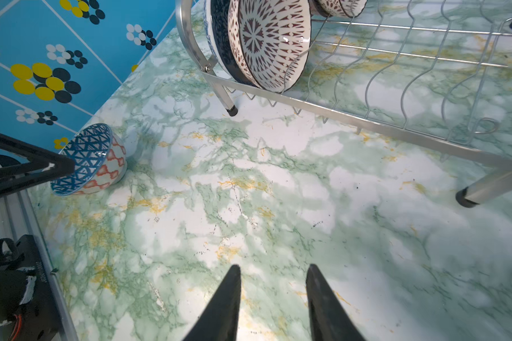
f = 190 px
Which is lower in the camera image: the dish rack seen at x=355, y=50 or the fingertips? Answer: the fingertips
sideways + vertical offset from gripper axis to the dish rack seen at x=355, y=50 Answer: right by 13.2 cm and up by 10.7 cm
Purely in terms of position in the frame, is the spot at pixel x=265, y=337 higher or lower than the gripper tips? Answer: lower
